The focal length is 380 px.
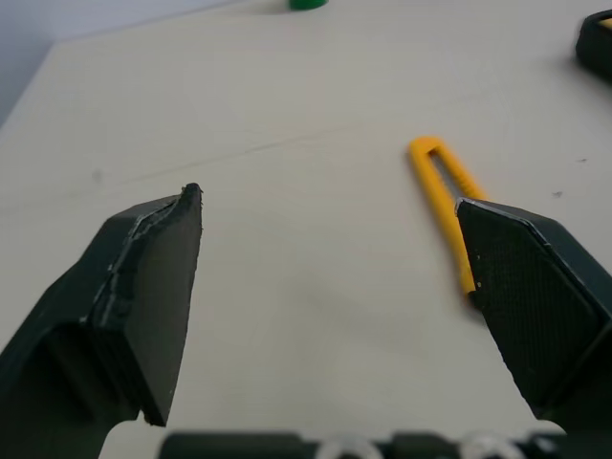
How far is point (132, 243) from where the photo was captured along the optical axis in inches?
2.48

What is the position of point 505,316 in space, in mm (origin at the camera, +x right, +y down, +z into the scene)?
(41, 18, 77)

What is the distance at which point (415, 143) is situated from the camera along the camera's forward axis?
0.937ft

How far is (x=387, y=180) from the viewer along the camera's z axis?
0.891ft

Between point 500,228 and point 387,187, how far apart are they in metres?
0.189

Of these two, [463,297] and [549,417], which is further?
[463,297]

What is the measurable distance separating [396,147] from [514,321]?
245 mm

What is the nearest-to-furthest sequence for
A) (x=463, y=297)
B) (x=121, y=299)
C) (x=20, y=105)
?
(x=121, y=299) → (x=463, y=297) → (x=20, y=105)

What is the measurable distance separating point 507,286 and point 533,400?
2.1cm

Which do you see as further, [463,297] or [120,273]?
[463,297]

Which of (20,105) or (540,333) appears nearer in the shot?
(540,333)

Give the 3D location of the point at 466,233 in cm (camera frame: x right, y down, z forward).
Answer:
(4.1, 0.1, 9.5)

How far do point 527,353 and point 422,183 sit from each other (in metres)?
0.204

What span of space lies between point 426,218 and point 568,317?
180 mm

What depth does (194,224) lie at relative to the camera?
0.297 ft

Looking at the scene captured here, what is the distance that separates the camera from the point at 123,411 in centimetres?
6.4

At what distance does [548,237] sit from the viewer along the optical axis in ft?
0.220

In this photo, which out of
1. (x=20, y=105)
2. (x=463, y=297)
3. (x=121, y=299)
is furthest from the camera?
(x=20, y=105)

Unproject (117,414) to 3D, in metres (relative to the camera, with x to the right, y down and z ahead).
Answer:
(-0.032, 0.032, 0.063)

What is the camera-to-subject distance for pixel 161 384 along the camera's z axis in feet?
0.220

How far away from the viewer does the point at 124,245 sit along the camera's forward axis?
6.3cm

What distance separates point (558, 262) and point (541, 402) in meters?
0.026

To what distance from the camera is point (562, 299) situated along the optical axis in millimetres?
61
